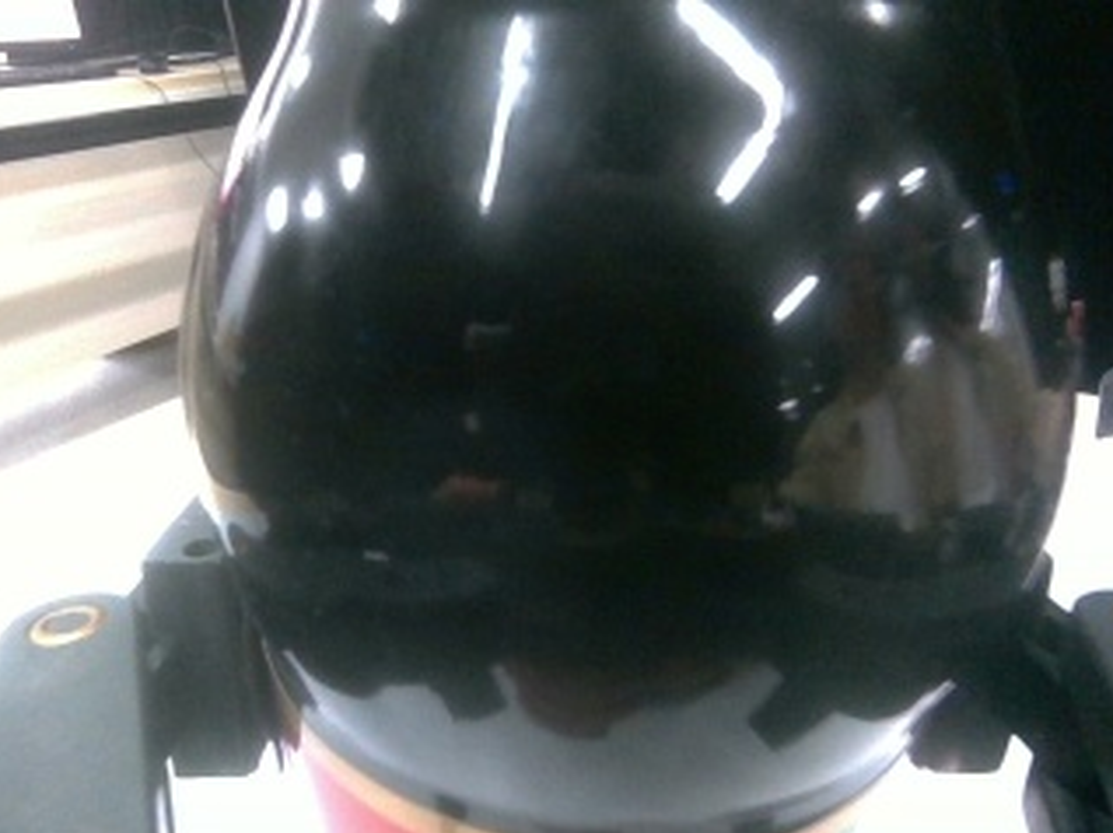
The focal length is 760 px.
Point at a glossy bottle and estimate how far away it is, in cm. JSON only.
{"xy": [628, 351], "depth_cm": 5.2}
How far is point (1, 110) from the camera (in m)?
1.052
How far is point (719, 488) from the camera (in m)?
0.053
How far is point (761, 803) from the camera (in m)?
0.070
